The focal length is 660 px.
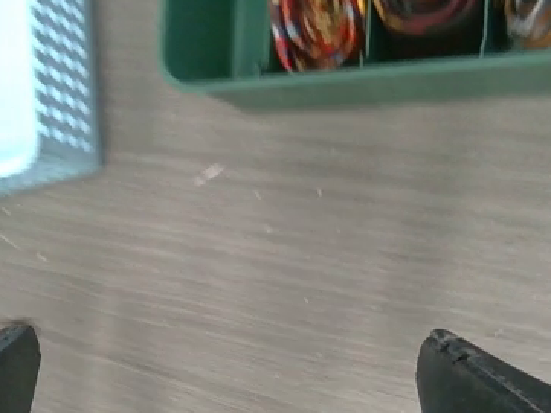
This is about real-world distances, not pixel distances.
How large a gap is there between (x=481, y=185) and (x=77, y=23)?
316 mm

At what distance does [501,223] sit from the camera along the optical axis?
0.388 m

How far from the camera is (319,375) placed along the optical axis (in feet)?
1.360

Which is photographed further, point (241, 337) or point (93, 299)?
point (93, 299)

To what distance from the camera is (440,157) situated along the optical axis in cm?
40.8

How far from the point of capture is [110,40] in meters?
0.521

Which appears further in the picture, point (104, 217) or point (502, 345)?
point (104, 217)

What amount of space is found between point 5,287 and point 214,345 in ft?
0.657

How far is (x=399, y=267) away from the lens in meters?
0.407

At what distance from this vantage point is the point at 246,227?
0.450 meters

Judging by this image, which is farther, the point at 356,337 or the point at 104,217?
the point at 104,217

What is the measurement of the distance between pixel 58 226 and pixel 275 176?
7.38 inches

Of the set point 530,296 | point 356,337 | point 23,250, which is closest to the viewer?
point 530,296

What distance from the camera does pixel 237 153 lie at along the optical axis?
0.462m

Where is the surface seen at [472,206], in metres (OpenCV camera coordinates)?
(0.115, 0.001, 0.396)

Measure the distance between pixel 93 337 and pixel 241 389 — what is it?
0.422ft

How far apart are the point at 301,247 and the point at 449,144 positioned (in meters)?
0.111

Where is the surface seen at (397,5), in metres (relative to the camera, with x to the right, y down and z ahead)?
(0.063, -0.104, 0.357)

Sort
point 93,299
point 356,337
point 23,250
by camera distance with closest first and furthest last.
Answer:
point 356,337
point 93,299
point 23,250

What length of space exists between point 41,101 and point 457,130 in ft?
0.888

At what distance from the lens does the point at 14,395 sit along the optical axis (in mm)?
130

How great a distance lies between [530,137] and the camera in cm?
39.0

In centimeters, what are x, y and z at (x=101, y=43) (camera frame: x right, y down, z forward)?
(-13.8, -12.8, 52.4)
